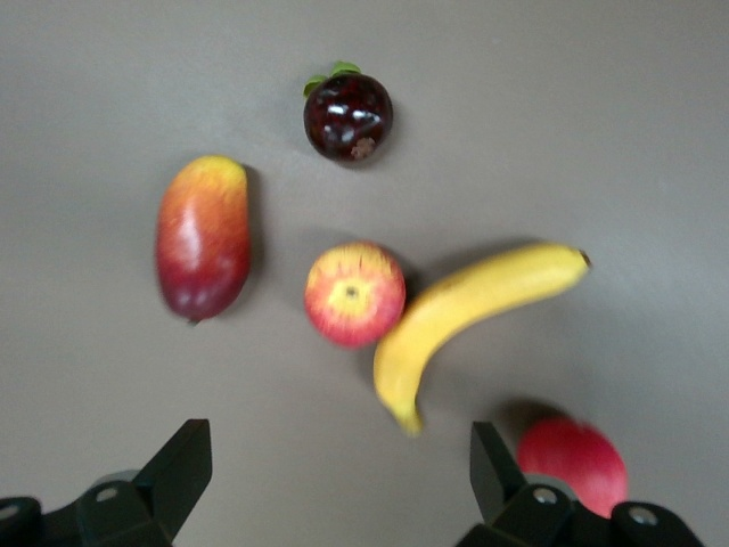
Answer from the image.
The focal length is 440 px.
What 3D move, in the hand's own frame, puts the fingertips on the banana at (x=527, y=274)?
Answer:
right by 0.121m; up by 0.052m; forward by 0.148m
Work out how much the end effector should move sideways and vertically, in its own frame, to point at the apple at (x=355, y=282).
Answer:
right by 0.002m; up by 0.049m
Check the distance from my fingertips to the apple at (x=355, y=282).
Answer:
0.139m
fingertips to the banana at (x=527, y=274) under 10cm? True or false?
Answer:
false
